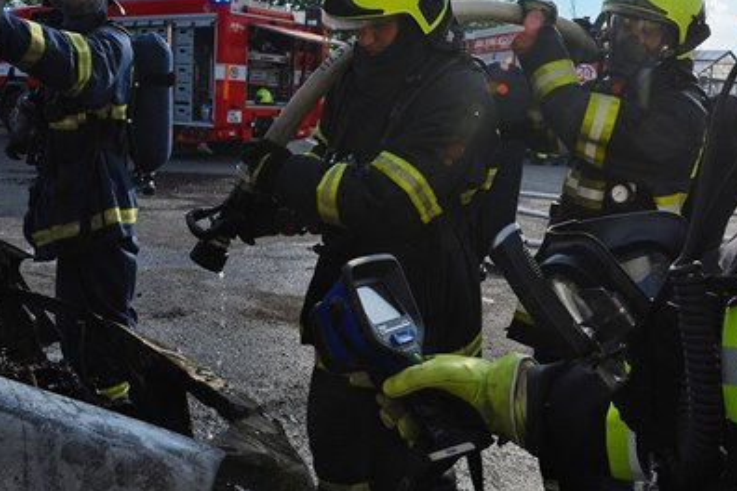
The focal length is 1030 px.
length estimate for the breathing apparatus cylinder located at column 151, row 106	45cm.
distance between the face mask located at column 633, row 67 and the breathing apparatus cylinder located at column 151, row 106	133cm.
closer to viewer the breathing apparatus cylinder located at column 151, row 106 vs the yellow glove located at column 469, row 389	The yellow glove.
